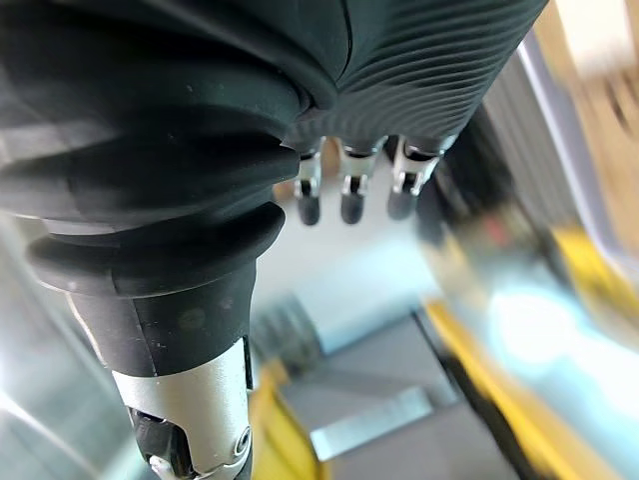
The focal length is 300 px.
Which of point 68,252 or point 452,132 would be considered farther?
point 452,132

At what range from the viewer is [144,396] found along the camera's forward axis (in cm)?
8.2

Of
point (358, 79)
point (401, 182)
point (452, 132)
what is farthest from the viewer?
point (401, 182)

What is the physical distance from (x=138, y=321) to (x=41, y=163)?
0.038 m

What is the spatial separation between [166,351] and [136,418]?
0.097ft

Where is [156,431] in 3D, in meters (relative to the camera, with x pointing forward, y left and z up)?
(0.088, 0.046, -0.052)

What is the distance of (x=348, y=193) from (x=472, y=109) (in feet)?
0.304

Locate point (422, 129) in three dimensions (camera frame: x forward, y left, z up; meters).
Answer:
(0.094, -0.035, 0.039)

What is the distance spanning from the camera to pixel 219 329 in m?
0.082

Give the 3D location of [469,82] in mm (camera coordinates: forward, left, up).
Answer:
(71, -37, 40)

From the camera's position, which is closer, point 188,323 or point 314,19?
point 314,19

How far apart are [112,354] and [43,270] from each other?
0.086 ft

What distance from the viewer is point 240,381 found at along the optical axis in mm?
98

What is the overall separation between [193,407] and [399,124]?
0.104 metres

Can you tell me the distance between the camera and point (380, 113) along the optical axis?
85 millimetres

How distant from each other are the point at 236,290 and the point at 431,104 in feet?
0.233

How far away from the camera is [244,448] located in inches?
4.36

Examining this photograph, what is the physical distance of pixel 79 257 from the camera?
0.059 meters

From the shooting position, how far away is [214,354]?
0.085 metres

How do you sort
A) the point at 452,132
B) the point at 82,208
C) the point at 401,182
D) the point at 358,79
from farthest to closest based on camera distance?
the point at 401,182
the point at 452,132
the point at 358,79
the point at 82,208

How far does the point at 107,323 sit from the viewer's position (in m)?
0.070

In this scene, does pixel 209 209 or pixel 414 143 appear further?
pixel 414 143

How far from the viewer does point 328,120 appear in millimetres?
92
